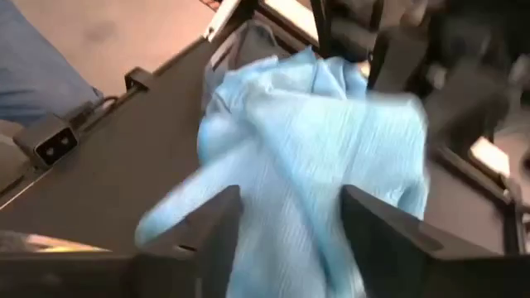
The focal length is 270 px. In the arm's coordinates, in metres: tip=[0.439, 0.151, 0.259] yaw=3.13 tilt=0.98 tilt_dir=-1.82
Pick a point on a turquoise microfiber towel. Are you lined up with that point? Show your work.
Turquoise microfiber towel: at (301, 136)
Spot straight below the gripper: (283, 203)
Offset right in the picture ≈ 0.005 m
Offset up in the picture ≈ 0.029 m
Picture right, in the arm's axes = (cos(yaw), sin(yaw)) = (cos(3.13), sin(3.13)) = (-1.000, 0.012)
Picture up, in the arm's axes = (-sin(yaw), cos(yaw)) = (-0.012, -1.000)
Move = offset right × picture right + offset up × picture up = 0.005 × (-1.000, 0.012) + 0.029 × (-0.012, -1.000) = (-0.005, -0.029) m
New position = tip + move = (0.439, 0.151) + (-0.005, -0.029) = (0.434, 0.122) m
Length of the move = √((-0.005)² + (-0.029)²) = 0.029 m
Lined up (within 0.02 m)? 0.029 ≥ 0.02, so no
